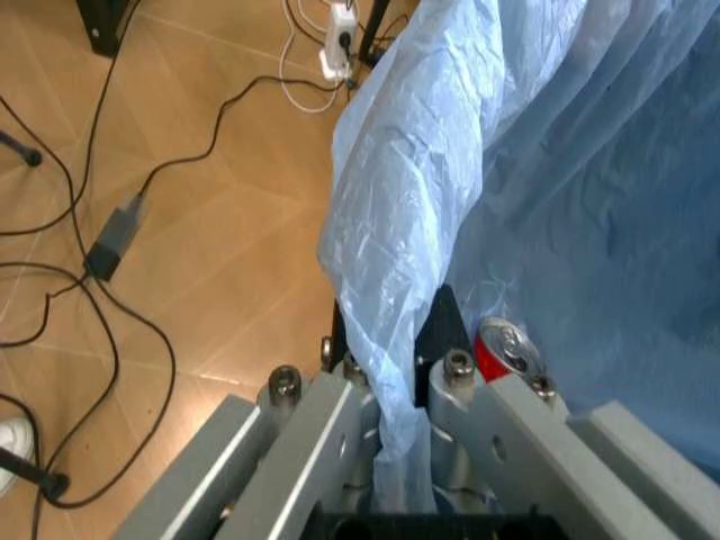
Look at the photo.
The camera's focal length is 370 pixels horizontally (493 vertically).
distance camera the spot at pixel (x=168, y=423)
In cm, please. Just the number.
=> 76.8
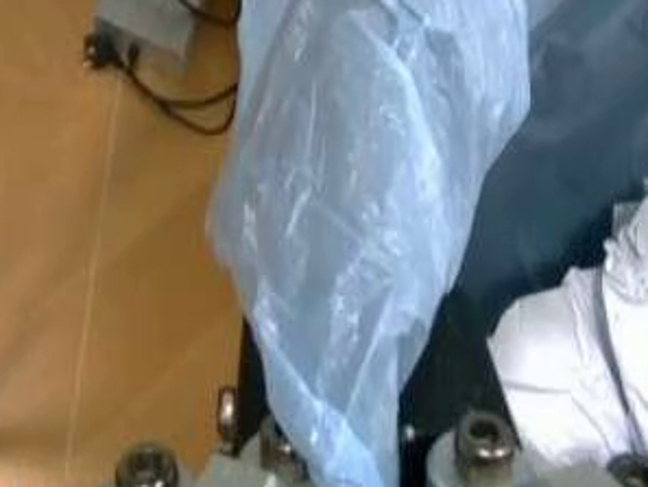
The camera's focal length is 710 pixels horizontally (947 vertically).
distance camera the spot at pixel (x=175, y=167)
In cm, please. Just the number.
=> 98.0
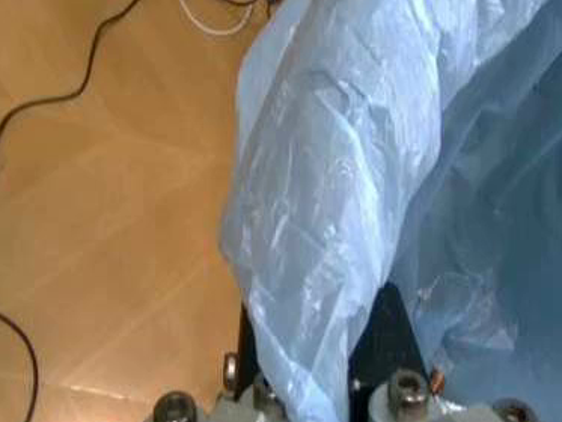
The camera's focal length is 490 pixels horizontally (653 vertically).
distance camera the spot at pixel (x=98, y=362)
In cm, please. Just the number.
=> 82.3
